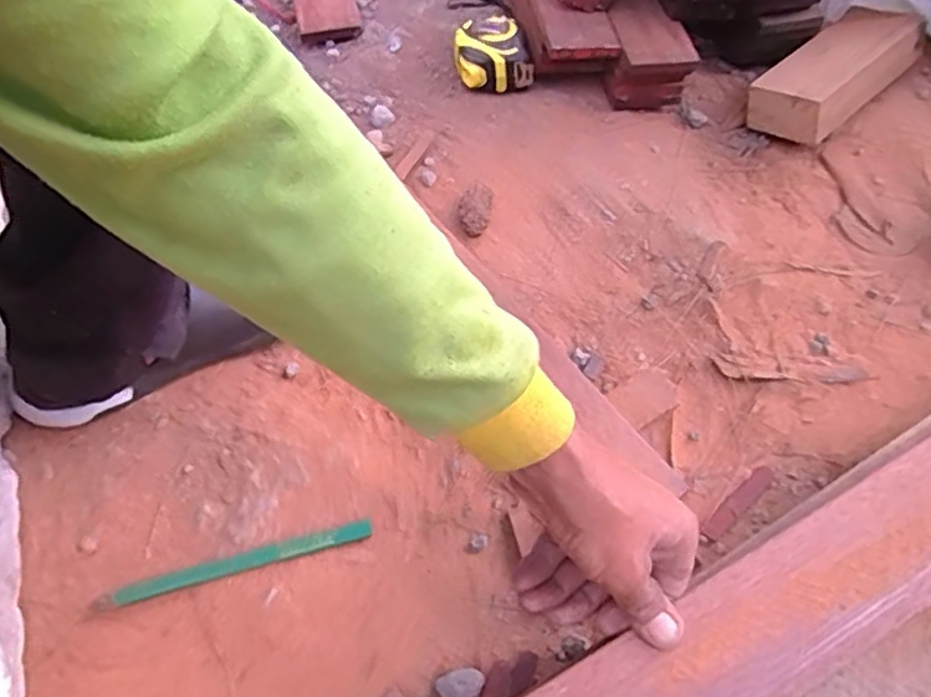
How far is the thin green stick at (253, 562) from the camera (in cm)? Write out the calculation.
Edge pixels: (97, 602), (372, 526)
Physical size ≈ 18.0 cm
Size in pixels = √((372 - 97)² + (602 - 526)²) = 285 px
Focal length ≈ 710 px
Depth = focal length · physical size / size in pixels = 710 · 18.0 / 285 = 44.8 cm
